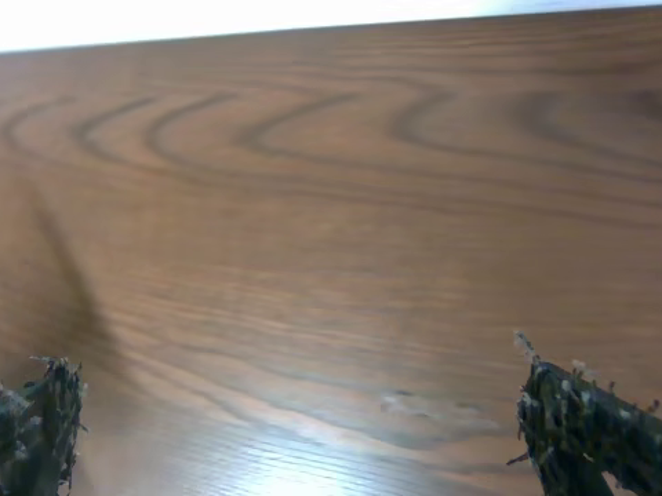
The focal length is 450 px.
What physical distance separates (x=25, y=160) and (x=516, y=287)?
507 mm

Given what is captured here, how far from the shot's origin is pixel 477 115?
356mm

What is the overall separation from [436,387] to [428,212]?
0.429 feet

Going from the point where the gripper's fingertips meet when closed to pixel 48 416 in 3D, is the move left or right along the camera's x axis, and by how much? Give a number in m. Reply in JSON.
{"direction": "left", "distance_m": 0.045}

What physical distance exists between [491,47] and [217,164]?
0.25 meters

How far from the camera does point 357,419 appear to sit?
1.128 feet

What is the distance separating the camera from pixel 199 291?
392 mm

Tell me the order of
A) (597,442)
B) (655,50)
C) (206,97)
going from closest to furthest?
(597,442)
(655,50)
(206,97)

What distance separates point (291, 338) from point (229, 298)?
6.6cm

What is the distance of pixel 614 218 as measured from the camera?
32.4 cm

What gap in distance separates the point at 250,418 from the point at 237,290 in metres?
0.11

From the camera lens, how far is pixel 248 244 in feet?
1.27

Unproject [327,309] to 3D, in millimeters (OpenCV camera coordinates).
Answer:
(-4, 49, 362)

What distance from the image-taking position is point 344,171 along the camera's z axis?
0.38 m

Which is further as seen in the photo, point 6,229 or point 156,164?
point 6,229

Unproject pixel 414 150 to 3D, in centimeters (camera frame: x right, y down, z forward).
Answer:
(6.5, -7.8, 36.4)

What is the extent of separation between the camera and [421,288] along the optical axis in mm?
347

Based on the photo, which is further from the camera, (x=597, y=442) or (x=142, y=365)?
(x=142, y=365)

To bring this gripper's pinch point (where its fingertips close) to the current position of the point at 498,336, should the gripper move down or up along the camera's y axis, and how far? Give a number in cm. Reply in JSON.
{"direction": "down", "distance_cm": 2.9}

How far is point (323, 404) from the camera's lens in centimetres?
35.1

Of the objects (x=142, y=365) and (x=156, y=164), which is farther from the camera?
(x=156, y=164)

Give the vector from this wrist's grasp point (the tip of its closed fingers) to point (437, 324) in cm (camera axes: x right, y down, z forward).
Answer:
(8.8, 2.2, 24.6)

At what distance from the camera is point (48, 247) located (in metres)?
0.44

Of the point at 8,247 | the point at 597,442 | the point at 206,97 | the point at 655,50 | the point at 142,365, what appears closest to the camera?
the point at 597,442

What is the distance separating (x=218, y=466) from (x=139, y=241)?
21.4 centimetres

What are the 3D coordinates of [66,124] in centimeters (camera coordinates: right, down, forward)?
(-28.7, -13.5, 45.8)

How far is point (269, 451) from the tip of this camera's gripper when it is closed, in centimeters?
29.4
